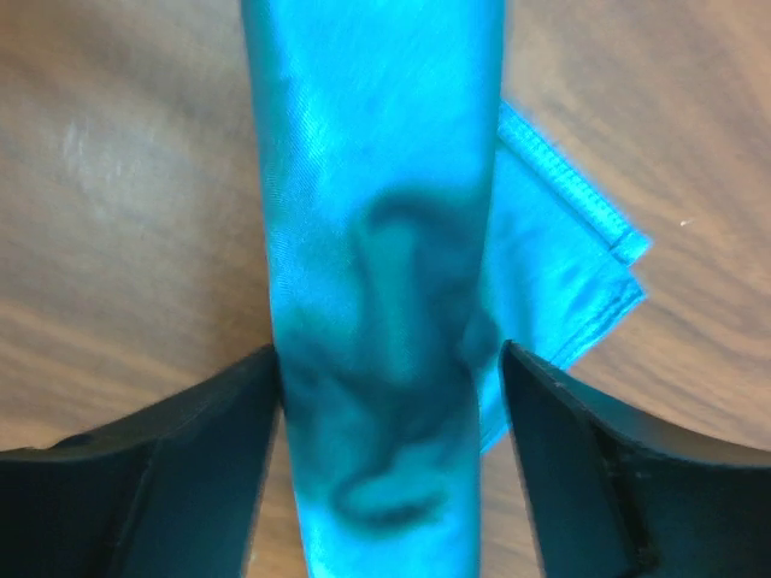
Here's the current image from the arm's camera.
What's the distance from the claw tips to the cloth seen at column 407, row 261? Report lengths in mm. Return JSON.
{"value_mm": 43}
